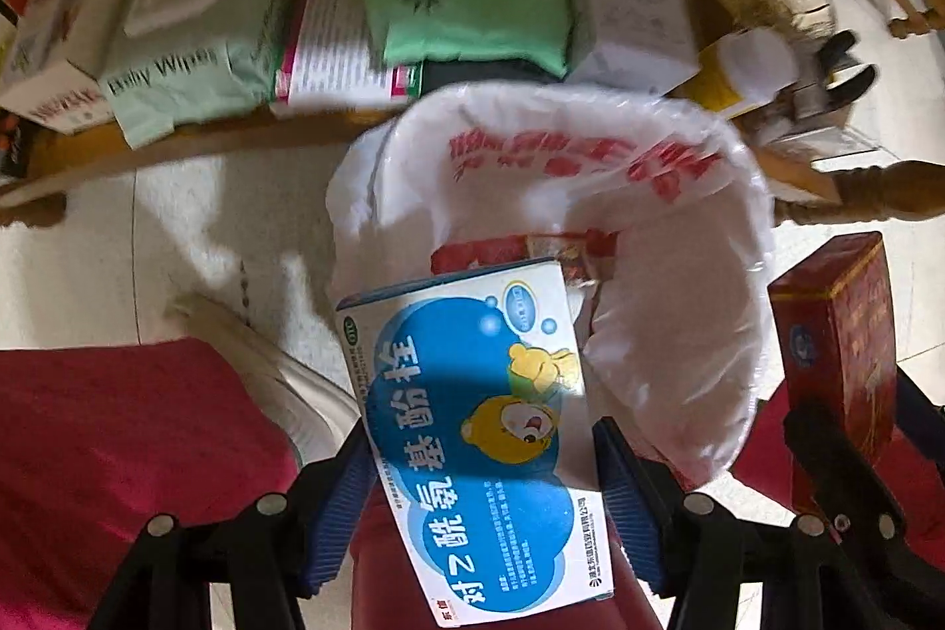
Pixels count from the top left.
How wide should I open the fingers to get around the cartoon bear at pixel <513, 429>? In mm, please. No need to be exact. Just the number. Answer: 22
depth check: the red carton vs the plastic bag at pixel <660, 191>, which is farther Answer: plastic bag
I'd like the distance from the camera to the white box at pixel <464, 369>. In mm, please. No need to be exact. Just the number. Answer: 101
